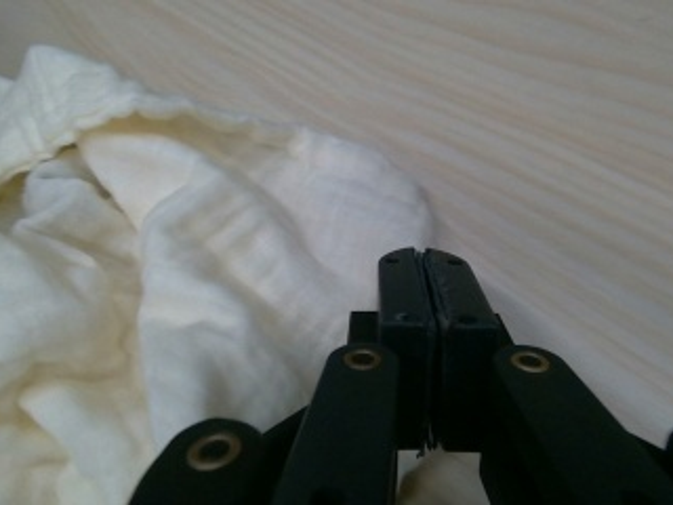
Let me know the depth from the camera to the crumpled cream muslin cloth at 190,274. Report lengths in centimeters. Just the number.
8.6
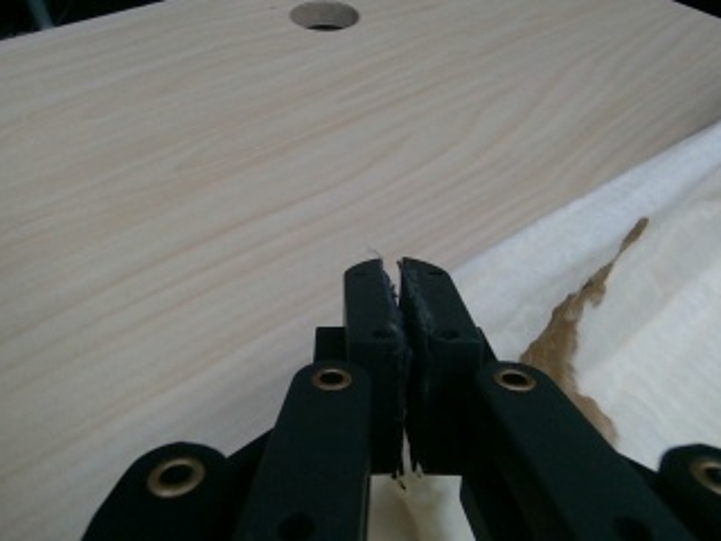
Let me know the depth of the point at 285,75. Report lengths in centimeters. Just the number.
29.6
